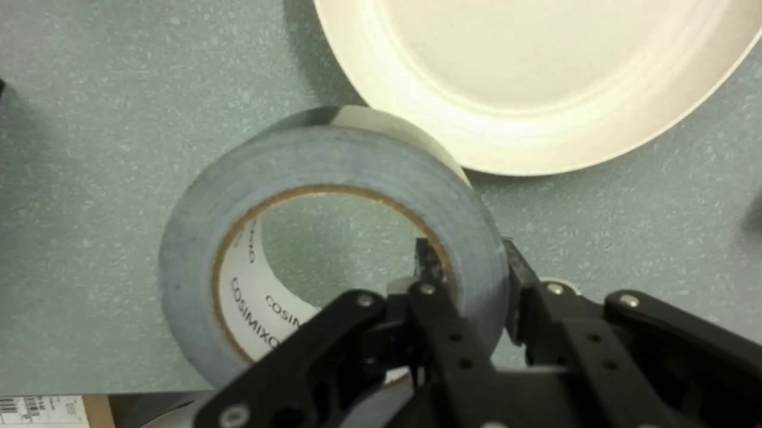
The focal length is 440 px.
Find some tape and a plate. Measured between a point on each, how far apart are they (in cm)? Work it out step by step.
Tape: at (350, 150), depth ≈ 12.5 cm
Plate: at (543, 82), depth ≈ 27.3 cm
Difference in the image plane ≈ 12.8 cm
Depth difference = 27.3 − 12.5 = 14.8 cm
Straight-line distance = √(difference in the image plane² + depth difference²) = √(12.8² + 14.8²) = 19.6 cm
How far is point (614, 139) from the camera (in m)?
0.265
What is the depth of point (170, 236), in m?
0.134
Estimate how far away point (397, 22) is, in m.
0.262
